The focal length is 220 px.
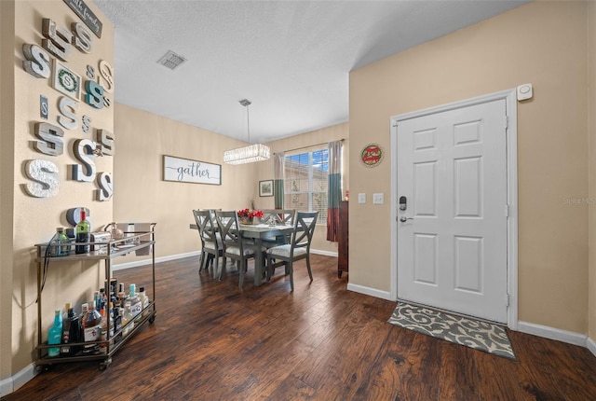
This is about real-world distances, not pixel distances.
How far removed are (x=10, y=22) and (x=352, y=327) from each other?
10.1 feet

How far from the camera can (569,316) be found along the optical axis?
5.50 feet

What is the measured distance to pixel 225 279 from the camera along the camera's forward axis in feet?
10.2

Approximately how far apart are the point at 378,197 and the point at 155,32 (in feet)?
9.45

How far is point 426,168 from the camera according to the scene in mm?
2271

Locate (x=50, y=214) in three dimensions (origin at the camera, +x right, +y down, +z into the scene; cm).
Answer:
(-163, 10, 146)

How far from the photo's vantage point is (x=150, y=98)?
351cm

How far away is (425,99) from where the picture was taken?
2.29m

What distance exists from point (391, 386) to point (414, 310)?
1126 millimetres

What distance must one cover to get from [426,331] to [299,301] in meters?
1.20

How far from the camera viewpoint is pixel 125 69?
110 inches

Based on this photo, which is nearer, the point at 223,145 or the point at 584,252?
the point at 584,252

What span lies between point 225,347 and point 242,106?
3.52m

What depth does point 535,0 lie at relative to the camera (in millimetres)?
1821

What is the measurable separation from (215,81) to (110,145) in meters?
1.69

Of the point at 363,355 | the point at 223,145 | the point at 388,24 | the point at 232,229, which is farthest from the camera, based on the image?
the point at 223,145

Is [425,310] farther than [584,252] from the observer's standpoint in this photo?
Yes

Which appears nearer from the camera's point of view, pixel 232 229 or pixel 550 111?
pixel 550 111

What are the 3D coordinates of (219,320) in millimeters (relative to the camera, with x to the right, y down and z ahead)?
(-723, 1099, 2021)

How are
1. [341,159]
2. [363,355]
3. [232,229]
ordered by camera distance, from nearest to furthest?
[363,355] < [232,229] < [341,159]

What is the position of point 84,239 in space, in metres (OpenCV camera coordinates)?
(-1.43, 0.26, 1.47)

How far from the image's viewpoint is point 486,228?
198cm

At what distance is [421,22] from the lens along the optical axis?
2.07 meters
